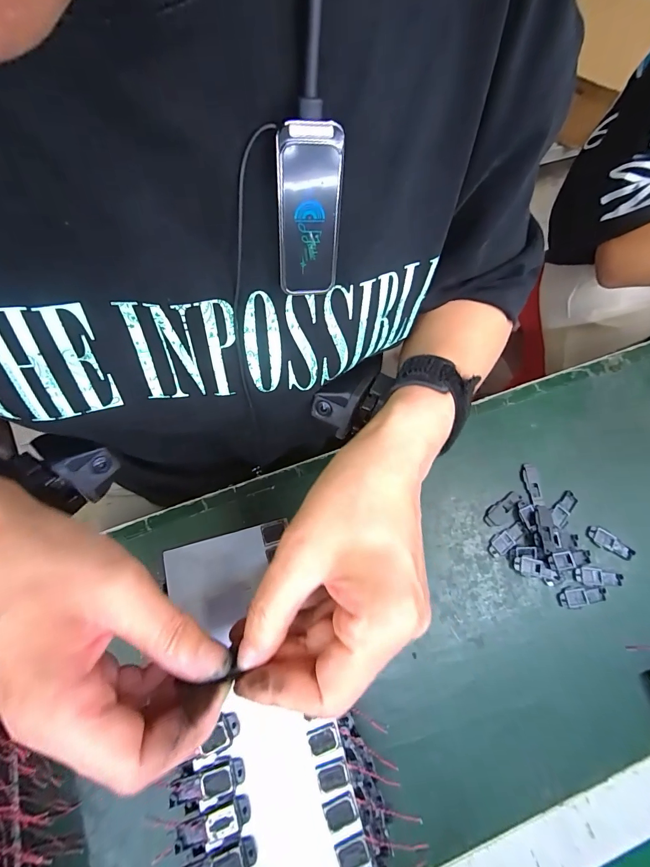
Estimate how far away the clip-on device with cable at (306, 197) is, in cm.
16.2
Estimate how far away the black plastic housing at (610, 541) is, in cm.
32.5
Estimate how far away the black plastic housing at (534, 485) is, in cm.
33.8
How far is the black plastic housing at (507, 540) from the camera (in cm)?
32.5
